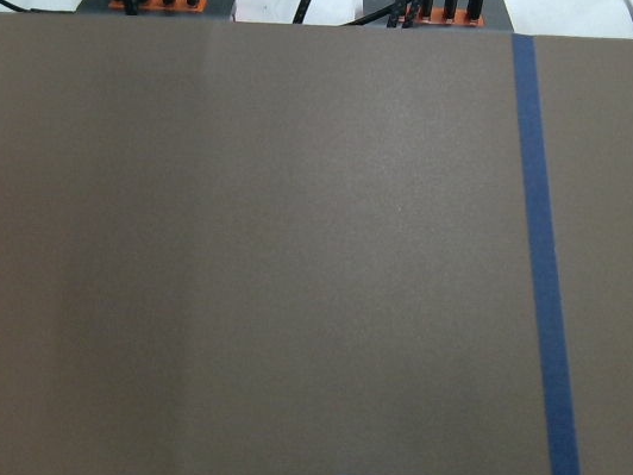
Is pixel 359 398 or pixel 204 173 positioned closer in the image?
pixel 359 398

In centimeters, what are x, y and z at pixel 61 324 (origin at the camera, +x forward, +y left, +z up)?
(19.9, 9.1, -3.1)

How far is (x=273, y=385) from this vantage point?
0.193m

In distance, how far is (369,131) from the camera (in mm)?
229

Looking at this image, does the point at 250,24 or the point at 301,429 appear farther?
the point at 250,24

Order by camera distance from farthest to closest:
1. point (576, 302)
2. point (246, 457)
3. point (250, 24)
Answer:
point (250, 24), point (576, 302), point (246, 457)

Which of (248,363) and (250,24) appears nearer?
(248,363)

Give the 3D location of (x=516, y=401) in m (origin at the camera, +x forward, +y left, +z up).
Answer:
(0.193, -0.071, -0.058)

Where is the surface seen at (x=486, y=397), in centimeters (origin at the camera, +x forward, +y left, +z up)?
(19.3, -6.0, -5.6)

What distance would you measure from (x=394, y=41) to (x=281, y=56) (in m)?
0.051

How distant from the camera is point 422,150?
0.744 feet

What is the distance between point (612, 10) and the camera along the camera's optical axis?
1.277 ft

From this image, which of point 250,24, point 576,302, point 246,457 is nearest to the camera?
point 246,457

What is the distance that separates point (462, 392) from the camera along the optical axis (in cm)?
19.4

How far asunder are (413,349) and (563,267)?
0.068m

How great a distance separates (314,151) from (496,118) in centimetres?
8.0

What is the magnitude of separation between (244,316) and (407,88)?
119 mm

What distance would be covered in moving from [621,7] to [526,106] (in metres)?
0.230

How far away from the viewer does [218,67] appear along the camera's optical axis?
0.238 m

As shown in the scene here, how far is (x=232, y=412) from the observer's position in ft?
0.623

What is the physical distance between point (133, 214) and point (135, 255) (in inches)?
0.65

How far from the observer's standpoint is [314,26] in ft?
0.811

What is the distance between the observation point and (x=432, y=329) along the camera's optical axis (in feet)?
0.660
